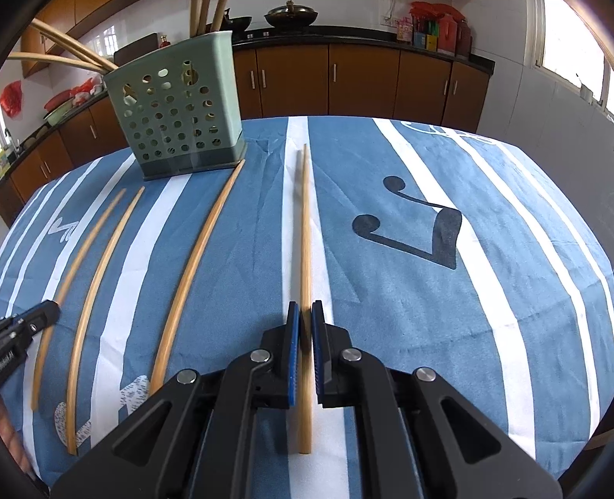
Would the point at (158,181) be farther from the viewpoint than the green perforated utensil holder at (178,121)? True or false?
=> True.
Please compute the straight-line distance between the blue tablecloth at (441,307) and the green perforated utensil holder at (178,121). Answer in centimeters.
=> Around 27.2 cm.
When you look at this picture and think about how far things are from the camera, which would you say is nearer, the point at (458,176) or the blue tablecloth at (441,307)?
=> The blue tablecloth at (441,307).
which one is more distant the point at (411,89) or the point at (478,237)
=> The point at (411,89).
